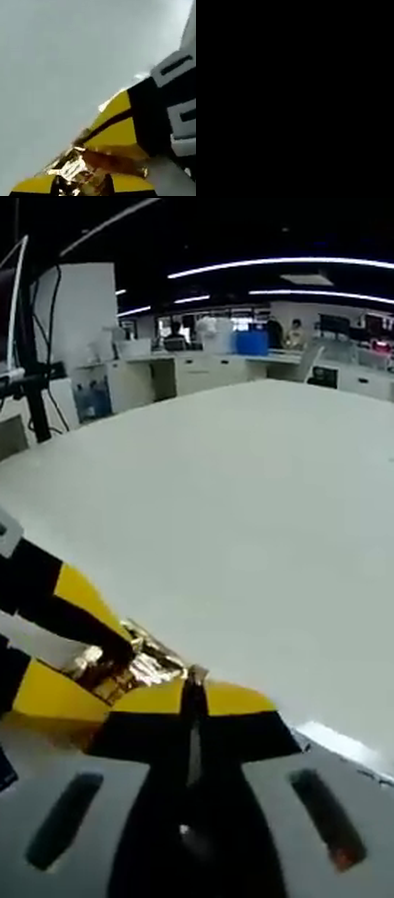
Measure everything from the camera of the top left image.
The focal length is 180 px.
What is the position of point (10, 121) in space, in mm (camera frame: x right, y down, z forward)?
(-81, 23, 154)

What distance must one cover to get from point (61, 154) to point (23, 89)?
8.8 centimetres

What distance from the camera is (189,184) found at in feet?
0.416

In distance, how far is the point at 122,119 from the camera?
131 millimetres

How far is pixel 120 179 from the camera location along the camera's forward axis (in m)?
0.098

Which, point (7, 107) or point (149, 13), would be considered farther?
point (149, 13)

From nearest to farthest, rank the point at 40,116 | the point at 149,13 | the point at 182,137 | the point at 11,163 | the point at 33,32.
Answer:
the point at 182,137
the point at 11,163
the point at 40,116
the point at 33,32
the point at 149,13

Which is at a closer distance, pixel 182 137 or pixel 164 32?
pixel 182 137

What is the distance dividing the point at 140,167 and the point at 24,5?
44.1 centimetres

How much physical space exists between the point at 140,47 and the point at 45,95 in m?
0.165

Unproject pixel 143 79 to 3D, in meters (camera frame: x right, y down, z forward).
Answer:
(0.054, -0.022, 0.212)

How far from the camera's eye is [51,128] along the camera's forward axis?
0.155 meters

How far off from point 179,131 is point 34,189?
0.085 m

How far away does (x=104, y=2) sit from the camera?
16.48 inches

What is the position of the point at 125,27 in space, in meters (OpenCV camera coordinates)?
(0.052, -0.127, 0.313)

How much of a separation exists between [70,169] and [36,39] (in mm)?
209

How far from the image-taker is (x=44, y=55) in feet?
0.761

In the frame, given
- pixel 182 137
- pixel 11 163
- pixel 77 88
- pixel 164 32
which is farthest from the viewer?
pixel 164 32

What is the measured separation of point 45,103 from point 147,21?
0.287m

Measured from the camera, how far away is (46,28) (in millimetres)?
290

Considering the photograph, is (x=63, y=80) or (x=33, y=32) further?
(x=33, y=32)

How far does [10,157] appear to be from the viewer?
130mm

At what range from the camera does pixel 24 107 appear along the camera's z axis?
16.8cm
